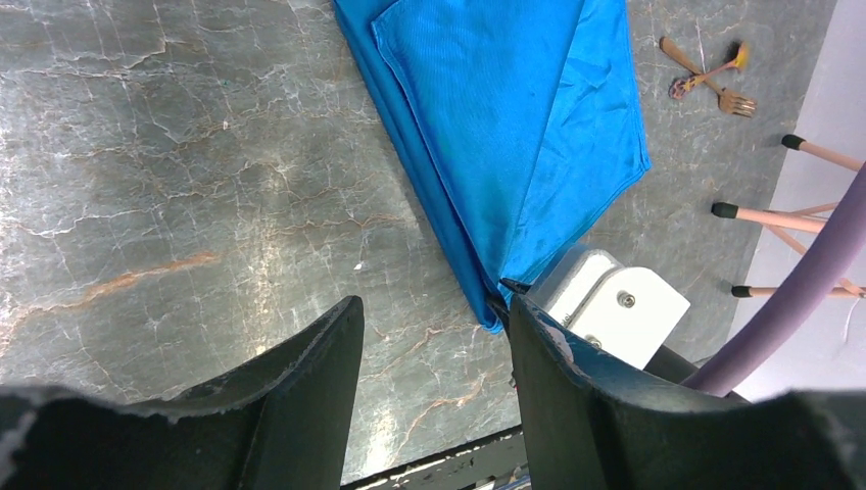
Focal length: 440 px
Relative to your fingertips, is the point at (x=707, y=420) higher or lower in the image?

The point at (x=707, y=420) is lower in the image.

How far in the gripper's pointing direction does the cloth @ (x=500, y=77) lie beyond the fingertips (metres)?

Roughly 0.186 metres ahead of the tips.

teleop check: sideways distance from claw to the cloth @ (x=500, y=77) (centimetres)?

4.3 centimetres right, roughly.

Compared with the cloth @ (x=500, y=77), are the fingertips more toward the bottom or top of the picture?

The fingertips are nearer the bottom of the picture than the cloth @ (x=500, y=77).

